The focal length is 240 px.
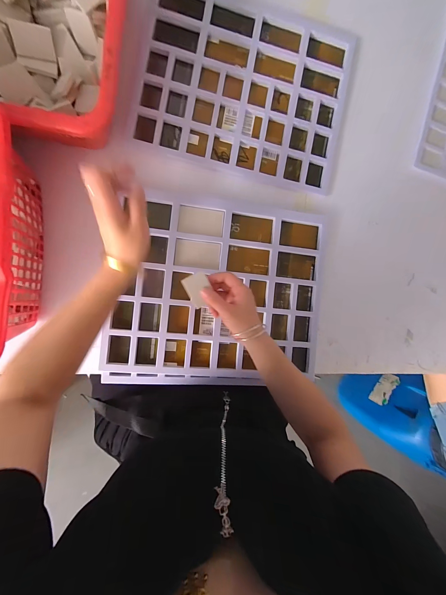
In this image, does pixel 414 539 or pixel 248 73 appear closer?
pixel 414 539

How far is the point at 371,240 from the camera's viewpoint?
2.211 ft

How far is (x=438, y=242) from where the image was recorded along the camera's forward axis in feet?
1.96

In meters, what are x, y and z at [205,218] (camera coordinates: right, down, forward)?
(-0.035, -0.158, 0.486)

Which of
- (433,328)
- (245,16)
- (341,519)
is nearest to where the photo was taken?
(341,519)

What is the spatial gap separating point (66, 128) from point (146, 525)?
0.57m

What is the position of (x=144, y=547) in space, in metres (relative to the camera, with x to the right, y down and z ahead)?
(-0.105, 0.331, 0.324)

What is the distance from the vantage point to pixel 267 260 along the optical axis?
0.51m

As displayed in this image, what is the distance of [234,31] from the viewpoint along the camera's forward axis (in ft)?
1.63

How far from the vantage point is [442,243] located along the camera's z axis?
1.951 ft

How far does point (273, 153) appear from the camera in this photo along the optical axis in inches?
20.52

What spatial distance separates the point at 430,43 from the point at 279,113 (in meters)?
0.41

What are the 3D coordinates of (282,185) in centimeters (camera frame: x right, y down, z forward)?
(12.6, -23.7, 51.8)

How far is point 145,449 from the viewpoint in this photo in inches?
15.68

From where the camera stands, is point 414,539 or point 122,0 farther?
point 122,0

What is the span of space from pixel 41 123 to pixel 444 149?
80.7 cm

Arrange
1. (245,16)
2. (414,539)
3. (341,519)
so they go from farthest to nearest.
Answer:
(245,16) > (341,519) > (414,539)

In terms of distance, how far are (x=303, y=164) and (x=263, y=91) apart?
0.17 meters

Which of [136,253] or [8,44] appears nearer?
[136,253]

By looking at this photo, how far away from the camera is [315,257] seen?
1.709 feet

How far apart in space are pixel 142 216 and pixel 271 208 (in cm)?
30.4

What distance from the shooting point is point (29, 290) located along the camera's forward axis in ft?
1.33

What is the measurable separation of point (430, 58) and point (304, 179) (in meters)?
0.42
